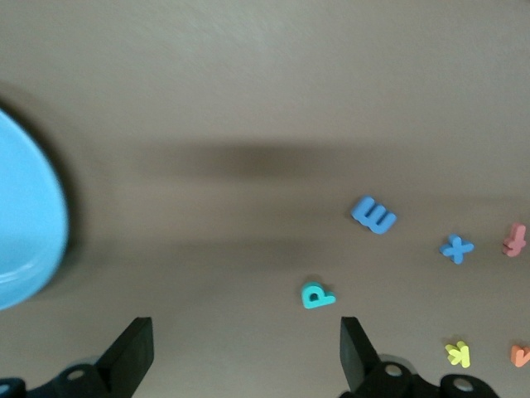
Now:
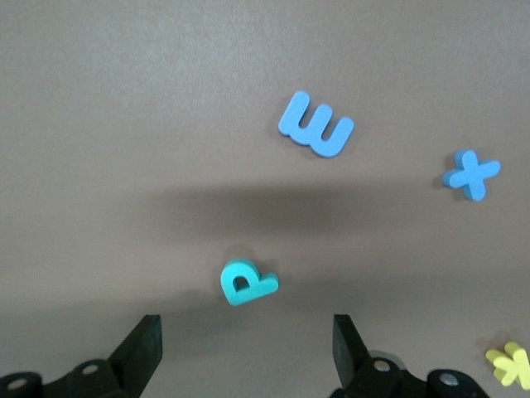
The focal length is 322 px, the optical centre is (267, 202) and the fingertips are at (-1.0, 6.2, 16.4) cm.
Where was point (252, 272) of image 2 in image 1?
[321, 291]
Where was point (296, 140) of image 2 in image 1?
[362, 223]
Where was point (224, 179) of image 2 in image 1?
[315, 238]
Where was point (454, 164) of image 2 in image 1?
[447, 241]
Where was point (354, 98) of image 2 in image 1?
[398, 203]
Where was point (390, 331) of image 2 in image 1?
[393, 332]
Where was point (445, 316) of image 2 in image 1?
[426, 324]
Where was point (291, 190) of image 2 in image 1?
[353, 249]
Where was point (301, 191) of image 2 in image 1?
[358, 249]
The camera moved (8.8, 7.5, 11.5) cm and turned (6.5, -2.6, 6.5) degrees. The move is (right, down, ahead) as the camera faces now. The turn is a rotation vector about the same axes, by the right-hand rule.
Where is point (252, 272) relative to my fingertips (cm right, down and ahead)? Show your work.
In image 1: (321, 291)
Lens distortion: small
Corrected for the turn = (321, 291) rotated by (-6.5, 2.6, -6.5) degrees = (351, 325)
Parallax in x = 351 − 252 = 99 px
Pixels from centre = 351 − 267 = 84 px
Depth = (focal length × move right − pixels from centre × move ahead) / parallax = (322 × 8.8 − 84 × 11.5) / 99 = (2833.6 − 966) / 99 = 1867.6 / 99 = 18.9 cm
Right of the camera = (x − centre x) × depth / focal length = (252 − 267) × 18.9 / 322 = -0.9 cm
Down from the camera = (y − centre y) × depth / focal length = (272 − 202) × 18.9 / 322 = 4.1 cm
Offset = (right, down, depth) − fingertips = (-0.9, 4.1, 18.9) − (-1.0, 6.2, 16.4) = (0.1, -2.1, 2.5) cm
Between the fingers? no
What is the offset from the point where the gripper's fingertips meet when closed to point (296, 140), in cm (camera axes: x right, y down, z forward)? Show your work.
In image 1: (362, 223)
Lens distortion: small
Corrected for the turn = (362, 223) rotated by (-6.5, 2.6, -6.5) degrees = (383, 249)
Parallax in y = 249 − 140 = 109 px
Pixels from centre = 249 − 202 = 47 px
Depth = (focal length × move down − pixels from centre × move ahead) / parallax = (322 × 7.5 − 47 × 11.5) / 109 = (2415 − 540.5) / 109 = 1874.5 / 109 = 17.2 cm
Right of the camera = (x − centre x) × depth / focal length = (296 − 267) × 17.2 / 322 = 1.5 cm
Down from the camera = (y − centre y) × depth / focal length = (140 − 202) × 17.2 / 322 = -3.3 cm
Offset = (right, down, depth) − fingertips = (1.5, -3.3, 17.2) − (-1.0, 6.2, 16.4) = (2.5, -9.5, 0.8) cm
Between the fingers? no
